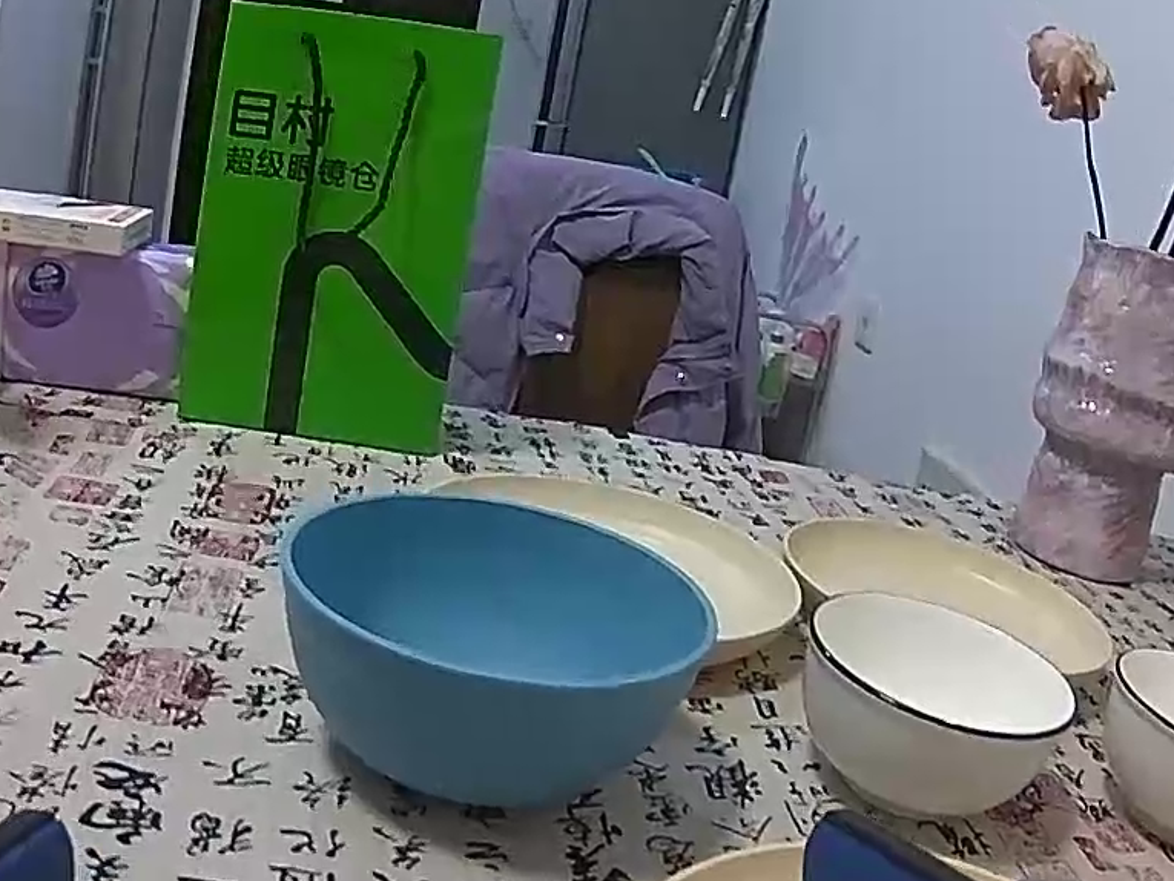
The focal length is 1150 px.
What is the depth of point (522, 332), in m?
1.404
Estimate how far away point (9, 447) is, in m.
0.631
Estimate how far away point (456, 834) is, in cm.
37.6
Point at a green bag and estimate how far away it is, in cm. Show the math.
Pixel: (339, 192)
Endpoints: (202, 205), (468, 245)
Size in the image = sqrt((468 - 202)^2 + (245 - 205)^2) = 269 px
True size: about 17.2 cm
Depth = focal length * true size / size in the image = 1150 * 17.2 / 269 = 73.5 cm
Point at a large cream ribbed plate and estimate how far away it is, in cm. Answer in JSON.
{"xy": [749, 587], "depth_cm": 58.9}
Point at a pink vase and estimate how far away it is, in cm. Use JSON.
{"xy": [1124, 393], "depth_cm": 70.7}
